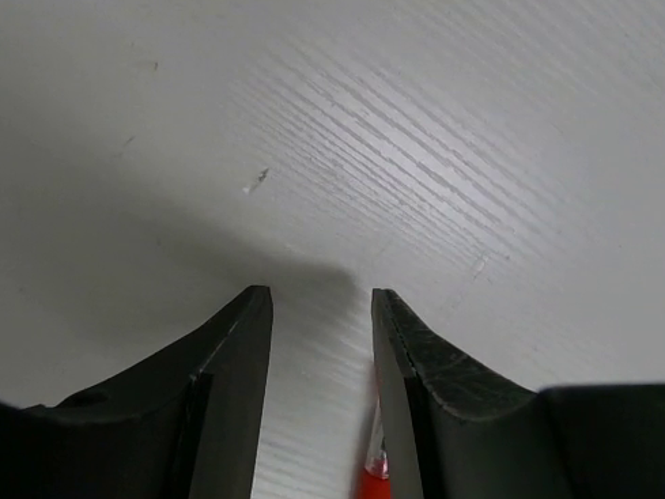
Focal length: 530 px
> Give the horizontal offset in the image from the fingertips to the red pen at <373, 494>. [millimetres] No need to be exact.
16 mm right.
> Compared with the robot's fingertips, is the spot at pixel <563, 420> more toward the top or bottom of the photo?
Bottom.
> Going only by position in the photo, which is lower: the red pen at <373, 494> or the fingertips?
The red pen at <373, 494>.
